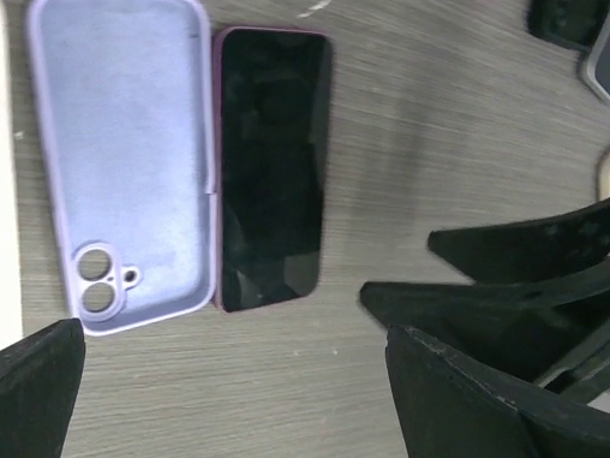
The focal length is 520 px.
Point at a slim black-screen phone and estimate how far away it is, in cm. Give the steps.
Location: (273, 76)
Edges: (273, 30), (273, 303)
Apparent size = 303 − 30 = 273 px
True size ≈ 14.4 cm
Depth = focal length × true size ÷ apparent size = 520 × 14.4 ÷ 273 = 27.4 cm
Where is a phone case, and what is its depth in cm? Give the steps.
Location: (120, 40)
Edges: (46, 162), (214, 154)
Apparent size = √((214 − 46)² + (162 − 154)²) = 168 px
True size ≈ 7.8 cm
Depth = focal length × true size ÷ apparent size = 520 × 7.8 ÷ 168 = 24.1 cm
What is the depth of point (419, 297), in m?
0.23
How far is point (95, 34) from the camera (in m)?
0.21
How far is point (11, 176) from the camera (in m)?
0.22
